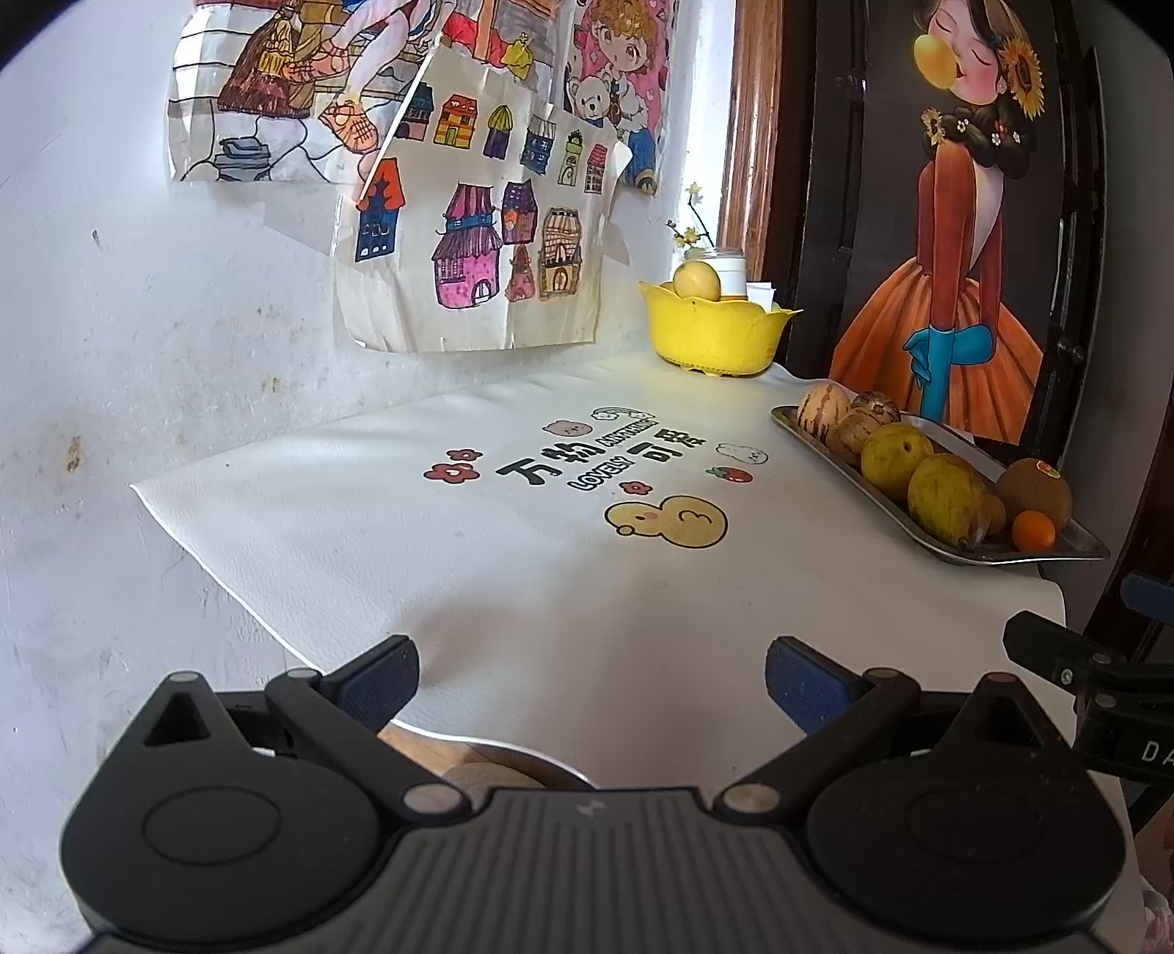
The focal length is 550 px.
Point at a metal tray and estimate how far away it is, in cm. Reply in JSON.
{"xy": [992, 555], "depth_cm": 25.0}
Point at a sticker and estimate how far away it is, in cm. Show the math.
Pixel: (687, 521)
Edge pixels: (609, 507), (726, 529)
Apparent size = sqrt((726 - 609)^2 + (529 - 507)^2) = 119 px
Physical size: about 6.3 cm
Depth = focal length * physical size / apparent size = 550 * 6.3 / 119 = 29.1 cm
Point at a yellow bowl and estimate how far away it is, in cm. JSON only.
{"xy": [735, 336], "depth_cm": 61.4}
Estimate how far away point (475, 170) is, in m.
0.389
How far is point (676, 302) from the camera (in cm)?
61.0
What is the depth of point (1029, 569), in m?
0.266
